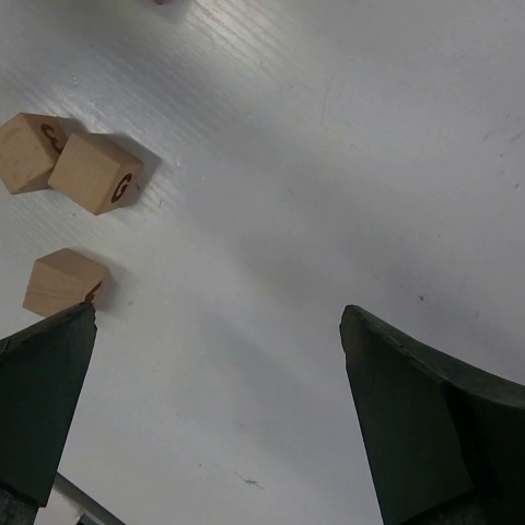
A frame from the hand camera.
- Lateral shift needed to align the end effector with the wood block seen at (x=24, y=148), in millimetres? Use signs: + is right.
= -96
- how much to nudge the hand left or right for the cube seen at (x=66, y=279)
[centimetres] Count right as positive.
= -8.1
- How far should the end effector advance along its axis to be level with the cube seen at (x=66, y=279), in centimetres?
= 5.3
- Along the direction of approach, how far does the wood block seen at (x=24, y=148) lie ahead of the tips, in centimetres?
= 9.3
